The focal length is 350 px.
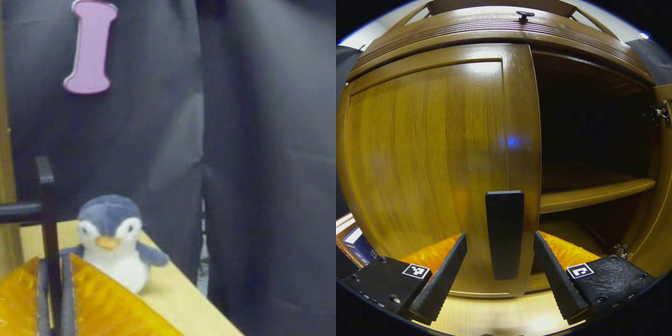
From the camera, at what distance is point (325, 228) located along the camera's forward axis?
0.616 m

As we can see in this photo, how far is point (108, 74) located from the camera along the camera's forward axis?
0.782 meters

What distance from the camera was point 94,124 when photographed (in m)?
0.789

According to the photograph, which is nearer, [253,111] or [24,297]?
[24,297]

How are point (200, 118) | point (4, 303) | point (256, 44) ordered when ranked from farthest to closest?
point (200, 118), point (256, 44), point (4, 303)

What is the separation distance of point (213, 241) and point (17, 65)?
710 mm

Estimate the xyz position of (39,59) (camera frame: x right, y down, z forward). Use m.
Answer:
(-0.286, -0.284, 0.698)

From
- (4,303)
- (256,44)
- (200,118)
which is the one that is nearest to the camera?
(4,303)

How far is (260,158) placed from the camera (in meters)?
0.715

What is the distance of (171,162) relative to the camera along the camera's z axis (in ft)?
2.953

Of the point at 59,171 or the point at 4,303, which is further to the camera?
the point at 59,171

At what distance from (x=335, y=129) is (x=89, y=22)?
0.593 meters

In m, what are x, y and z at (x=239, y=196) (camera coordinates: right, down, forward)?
(0.172, 0.076, 0.795)

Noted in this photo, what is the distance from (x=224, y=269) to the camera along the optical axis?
858 mm

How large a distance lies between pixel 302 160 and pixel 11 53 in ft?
2.240

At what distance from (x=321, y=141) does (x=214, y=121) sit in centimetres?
30.2

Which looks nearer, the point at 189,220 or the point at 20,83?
the point at 20,83

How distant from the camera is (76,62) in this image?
2.340 ft

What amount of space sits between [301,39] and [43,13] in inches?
23.06

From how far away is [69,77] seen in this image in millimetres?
717

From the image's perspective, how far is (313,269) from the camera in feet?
2.088

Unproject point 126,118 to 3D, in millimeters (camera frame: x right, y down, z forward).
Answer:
(-102, -137, 826)

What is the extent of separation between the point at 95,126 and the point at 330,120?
529 millimetres
